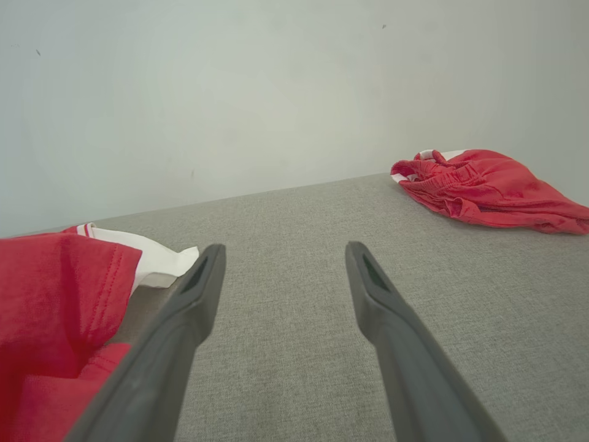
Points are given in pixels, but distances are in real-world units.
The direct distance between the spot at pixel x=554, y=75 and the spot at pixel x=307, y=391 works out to 75.1 centimeters.
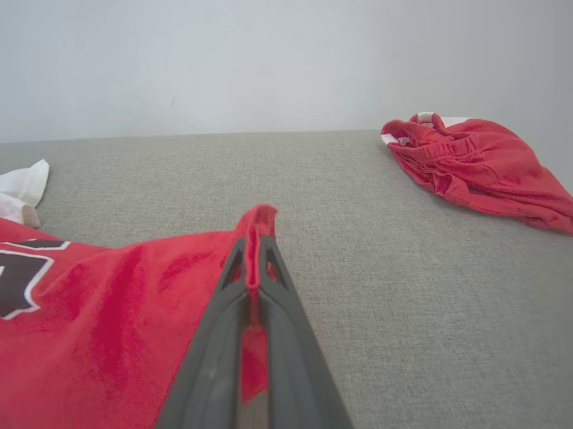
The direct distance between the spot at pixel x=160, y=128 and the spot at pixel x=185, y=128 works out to 5.0 centimeters.
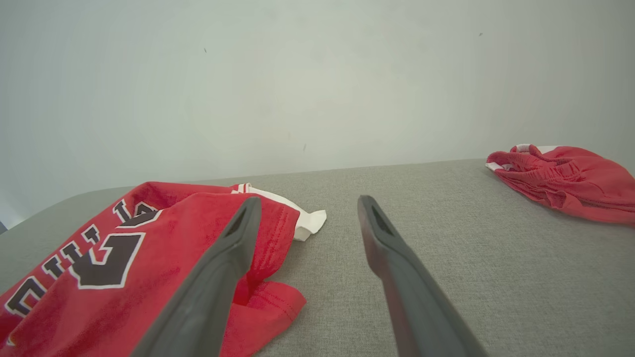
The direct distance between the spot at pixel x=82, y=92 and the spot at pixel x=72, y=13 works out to 18.4 centimeters.
